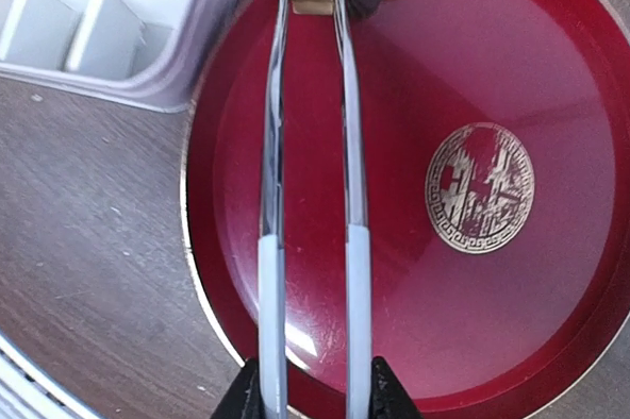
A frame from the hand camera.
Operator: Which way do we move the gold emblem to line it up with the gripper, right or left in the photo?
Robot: left
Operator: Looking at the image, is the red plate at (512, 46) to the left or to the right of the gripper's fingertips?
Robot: right
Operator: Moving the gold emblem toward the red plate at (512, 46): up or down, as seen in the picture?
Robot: up
